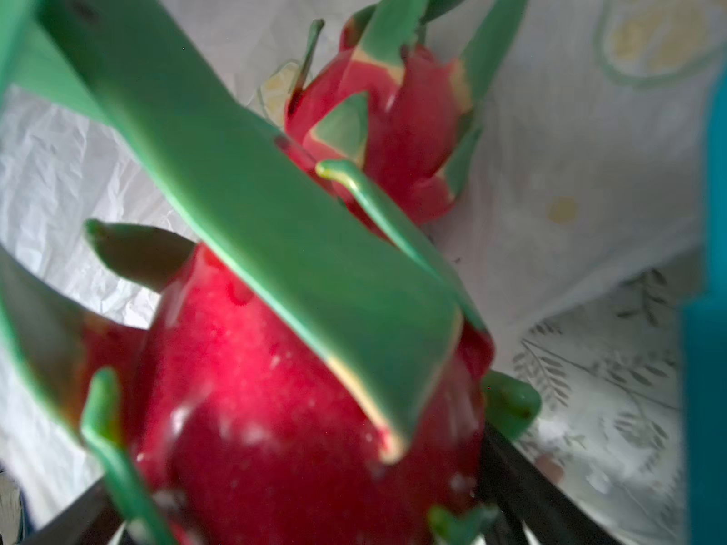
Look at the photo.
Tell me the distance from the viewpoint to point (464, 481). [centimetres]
Point (464, 481) appears at a camera distance of 7.5 centimetres.
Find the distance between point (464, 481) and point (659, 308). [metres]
The distance from point (464, 481) to point (659, 308) is 0.130 metres.
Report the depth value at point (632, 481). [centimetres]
Point (632, 481) has a depth from the camera of 14.9 centimetres.
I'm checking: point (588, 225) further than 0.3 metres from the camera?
no
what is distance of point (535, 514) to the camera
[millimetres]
Point (535, 514) appears at a camera distance of 70 millimetres.
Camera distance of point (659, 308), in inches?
The distance between the lens and point (659, 308) is 5.8 inches.
